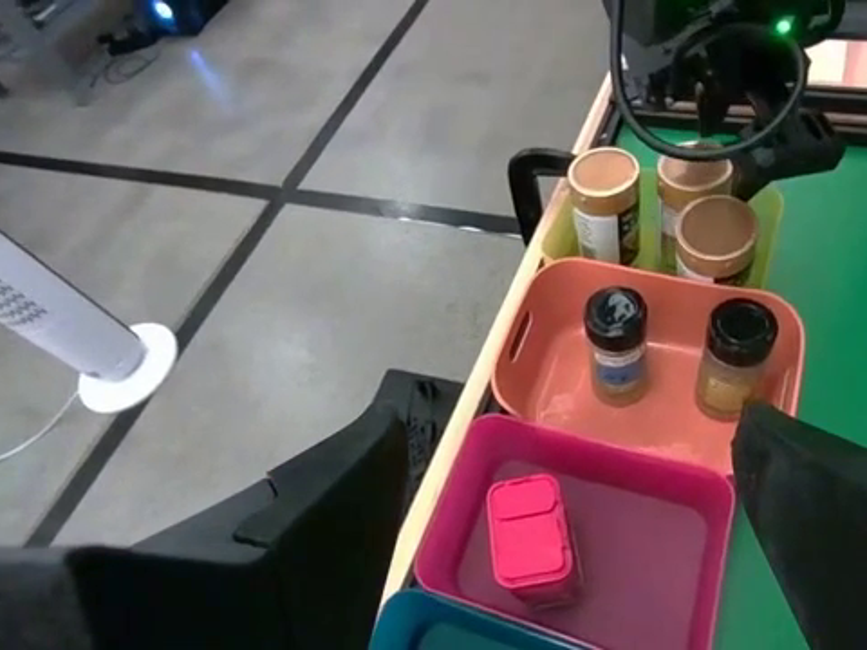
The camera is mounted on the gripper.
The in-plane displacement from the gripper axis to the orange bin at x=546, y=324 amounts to 15 mm to the right and 110 mm down.
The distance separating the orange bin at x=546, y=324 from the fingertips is 391 mm.
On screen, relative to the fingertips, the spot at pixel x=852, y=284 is higher.
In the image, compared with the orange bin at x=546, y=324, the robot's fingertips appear lower.
